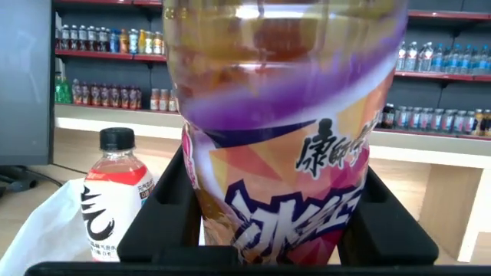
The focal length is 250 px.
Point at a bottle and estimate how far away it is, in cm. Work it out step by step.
Location: (466, 62)
Edge pixels: (464, 74), (467, 44)
Apparent size = sqrt((467 - 464)**2 + (74 - 44)**2) = 30 px
Physical size ~ 17.2 cm
Depth = focal length * physical size / apparent size = 250 * 17.2 / 30 = 143.3 cm
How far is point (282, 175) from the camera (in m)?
0.065
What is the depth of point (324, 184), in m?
0.068
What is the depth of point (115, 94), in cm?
163.1
